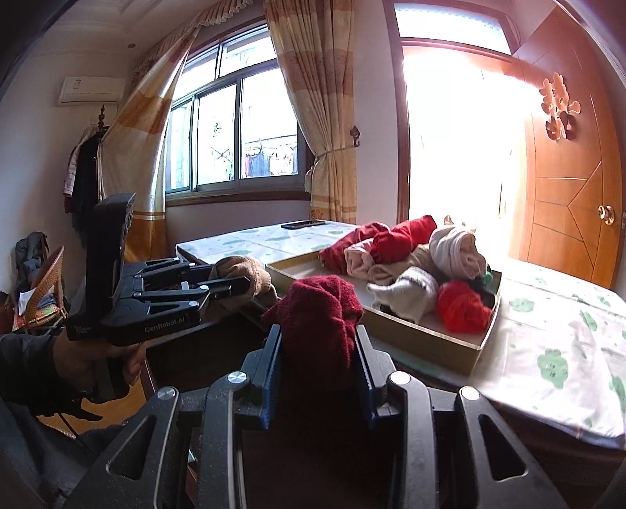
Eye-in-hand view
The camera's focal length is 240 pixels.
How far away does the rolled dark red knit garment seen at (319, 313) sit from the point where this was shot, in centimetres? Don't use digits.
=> ten centimetres
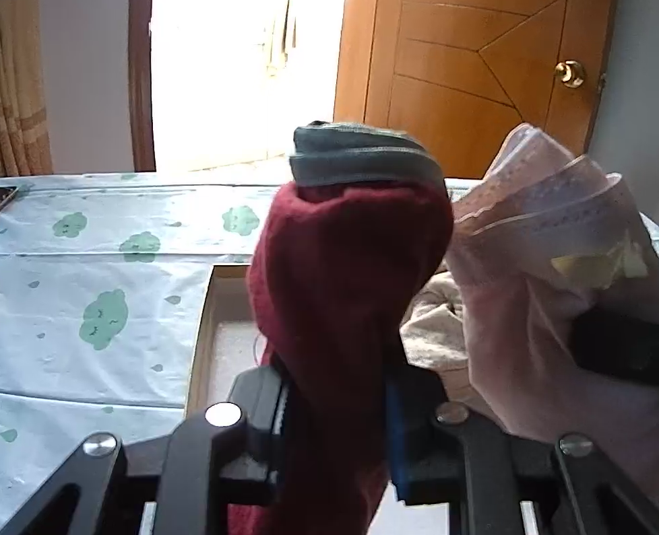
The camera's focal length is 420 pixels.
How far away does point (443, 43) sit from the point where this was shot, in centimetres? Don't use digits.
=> one hundred three centimetres
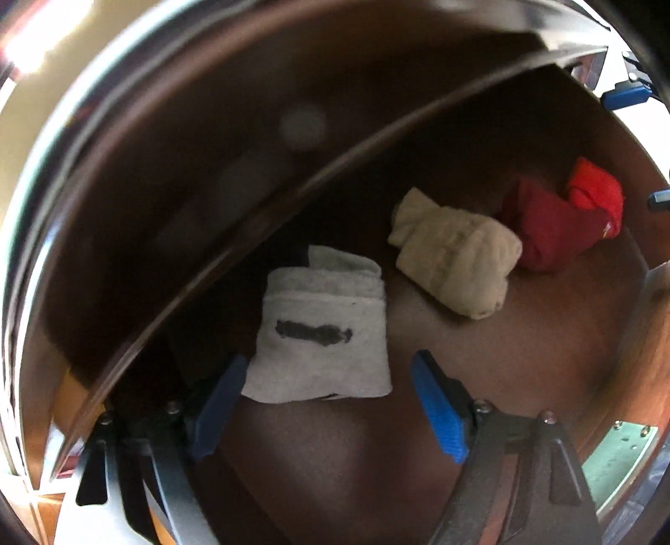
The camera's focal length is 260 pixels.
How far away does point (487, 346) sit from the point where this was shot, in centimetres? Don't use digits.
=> twelve centimetres
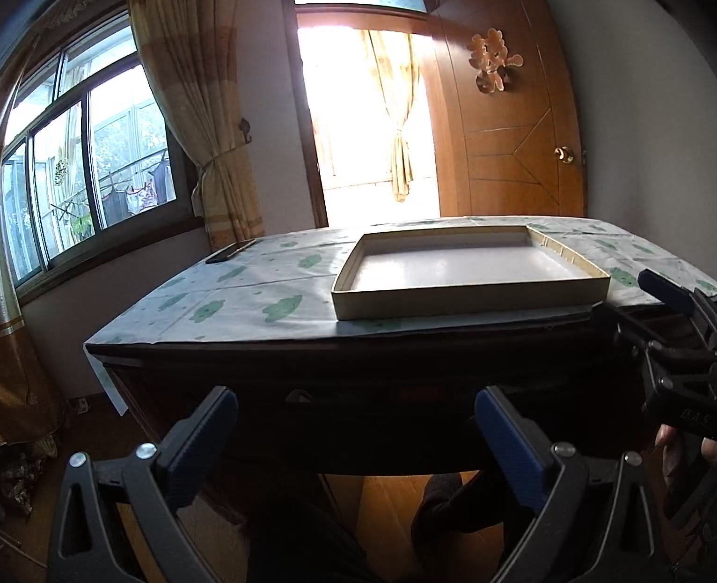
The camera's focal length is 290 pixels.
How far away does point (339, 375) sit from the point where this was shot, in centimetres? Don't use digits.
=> twenty-four centimetres
